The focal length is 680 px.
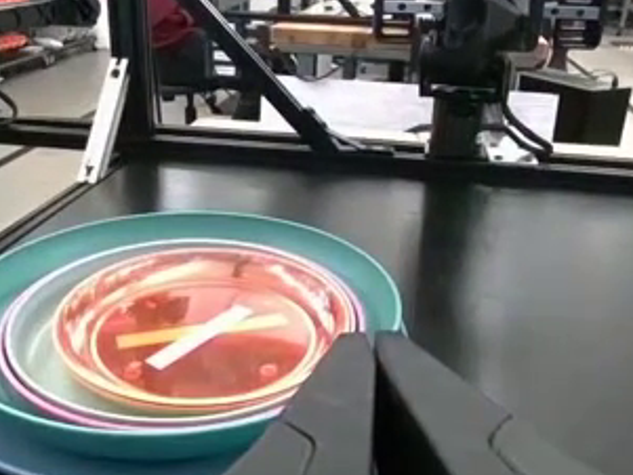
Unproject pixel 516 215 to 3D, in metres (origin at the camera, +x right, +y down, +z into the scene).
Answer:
(0.185, -0.020, 0.640)

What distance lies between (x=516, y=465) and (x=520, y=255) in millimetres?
516

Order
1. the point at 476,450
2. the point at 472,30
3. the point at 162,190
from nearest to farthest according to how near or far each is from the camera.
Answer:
the point at 476,450, the point at 472,30, the point at 162,190

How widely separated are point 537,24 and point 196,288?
31.3cm

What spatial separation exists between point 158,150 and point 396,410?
0.75 metres

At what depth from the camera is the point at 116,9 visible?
2.437ft

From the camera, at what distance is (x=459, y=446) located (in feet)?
0.22

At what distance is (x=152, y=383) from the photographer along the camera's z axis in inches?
12.94

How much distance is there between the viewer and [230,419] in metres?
0.30

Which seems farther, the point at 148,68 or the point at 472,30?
the point at 148,68

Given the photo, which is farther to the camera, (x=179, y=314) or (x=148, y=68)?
(x=148, y=68)

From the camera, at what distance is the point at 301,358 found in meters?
0.35

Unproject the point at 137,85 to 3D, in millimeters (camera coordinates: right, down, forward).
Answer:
(-205, -174, 782)

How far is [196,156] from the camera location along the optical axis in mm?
790

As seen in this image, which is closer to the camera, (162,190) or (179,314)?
(179,314)

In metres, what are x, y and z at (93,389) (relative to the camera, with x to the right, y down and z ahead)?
(-0.107, 0.073, 0.321)

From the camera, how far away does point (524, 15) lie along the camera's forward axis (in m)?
0.50

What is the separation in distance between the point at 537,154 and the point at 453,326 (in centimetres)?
38.4

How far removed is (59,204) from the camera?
2.088ft

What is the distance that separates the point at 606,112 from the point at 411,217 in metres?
2.26

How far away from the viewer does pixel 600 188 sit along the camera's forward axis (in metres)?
0.72

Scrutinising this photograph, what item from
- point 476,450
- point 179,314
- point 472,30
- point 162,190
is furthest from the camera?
point 162,190

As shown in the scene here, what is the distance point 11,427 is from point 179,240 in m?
0.19
